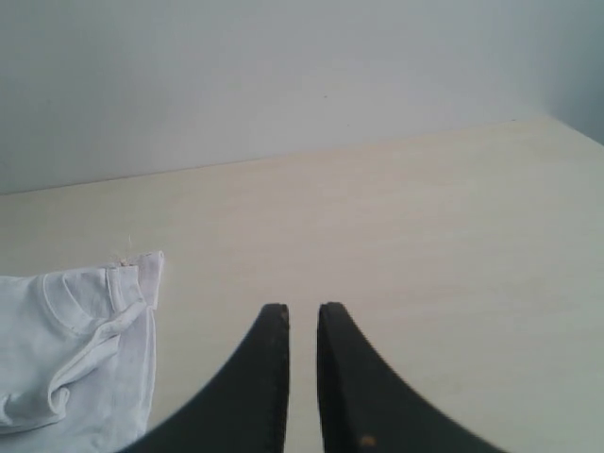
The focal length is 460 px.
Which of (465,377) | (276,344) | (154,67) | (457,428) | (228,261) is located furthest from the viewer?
(154,67)

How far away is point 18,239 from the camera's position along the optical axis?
556 millimetres

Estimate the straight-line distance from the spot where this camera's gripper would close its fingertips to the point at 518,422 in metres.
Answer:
0.241

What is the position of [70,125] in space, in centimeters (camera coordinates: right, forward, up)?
(-30.5, 62.3, 11.2)

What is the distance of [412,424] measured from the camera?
0.067 m

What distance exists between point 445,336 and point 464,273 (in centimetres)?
8.2

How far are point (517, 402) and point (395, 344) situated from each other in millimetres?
88

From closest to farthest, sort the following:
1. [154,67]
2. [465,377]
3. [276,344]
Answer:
[276,344] → [465,377] → [154,67]

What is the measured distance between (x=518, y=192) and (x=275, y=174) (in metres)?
0.302

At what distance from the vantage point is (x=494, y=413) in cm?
30.0

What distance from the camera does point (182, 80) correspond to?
0.605m

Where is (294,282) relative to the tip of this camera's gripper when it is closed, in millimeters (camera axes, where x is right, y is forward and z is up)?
(-6, 312, -35)

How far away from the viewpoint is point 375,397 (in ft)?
0.246

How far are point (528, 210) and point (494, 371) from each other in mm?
227

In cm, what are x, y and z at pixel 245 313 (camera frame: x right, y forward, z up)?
(-4.7, 40.1, -9.0)

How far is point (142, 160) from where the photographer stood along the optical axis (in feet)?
2.187

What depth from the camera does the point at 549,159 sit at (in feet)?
1.926

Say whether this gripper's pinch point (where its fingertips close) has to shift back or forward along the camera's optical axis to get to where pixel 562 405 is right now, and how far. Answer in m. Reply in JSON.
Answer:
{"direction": "forward", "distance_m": 0.180}

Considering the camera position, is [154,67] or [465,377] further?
[154,67]

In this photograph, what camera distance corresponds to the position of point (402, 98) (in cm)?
65.8

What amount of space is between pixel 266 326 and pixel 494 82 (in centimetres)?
65.8

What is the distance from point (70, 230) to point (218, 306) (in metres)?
0.255

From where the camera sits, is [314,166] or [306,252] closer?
[306,252]

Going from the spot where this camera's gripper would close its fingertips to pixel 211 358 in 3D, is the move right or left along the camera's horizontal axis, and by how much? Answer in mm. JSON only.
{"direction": "left", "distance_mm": 70}

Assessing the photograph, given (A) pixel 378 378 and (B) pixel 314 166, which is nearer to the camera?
(A) pixel 378 378

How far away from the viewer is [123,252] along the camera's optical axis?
1.658ft

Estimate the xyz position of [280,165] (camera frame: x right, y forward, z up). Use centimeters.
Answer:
(-2.8, 65.8, 6.2)
